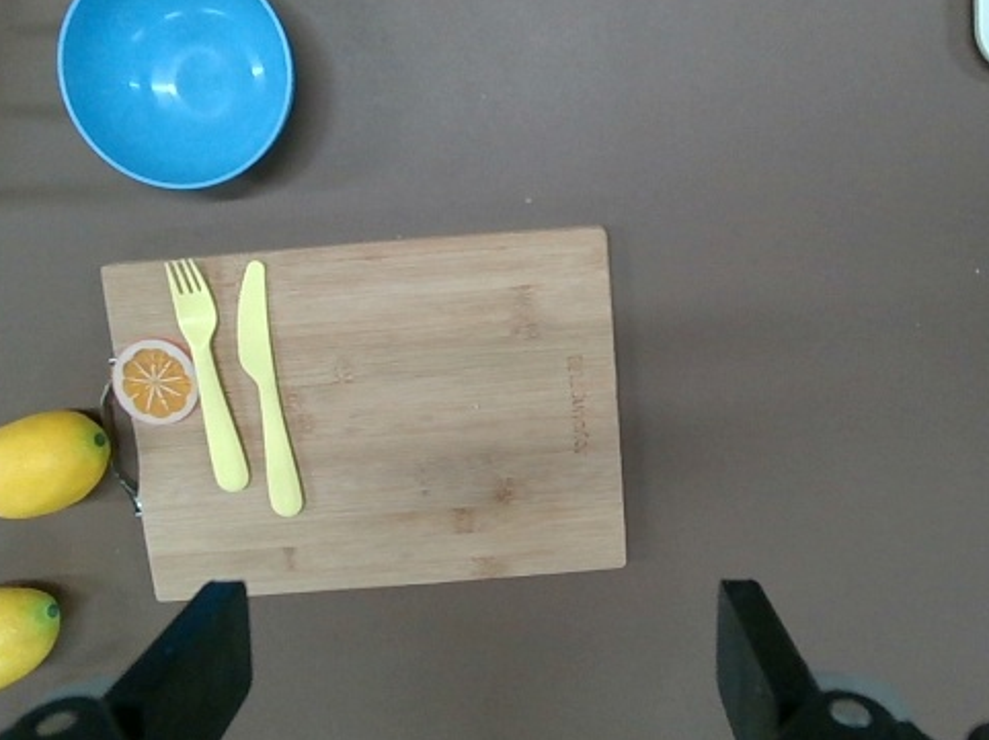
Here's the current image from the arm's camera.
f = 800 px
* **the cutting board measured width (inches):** 12.7
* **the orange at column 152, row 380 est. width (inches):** 2.2
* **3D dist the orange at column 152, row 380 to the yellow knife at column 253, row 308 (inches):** 3.3
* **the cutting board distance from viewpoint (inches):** 20.7
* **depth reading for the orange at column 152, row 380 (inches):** 20.6
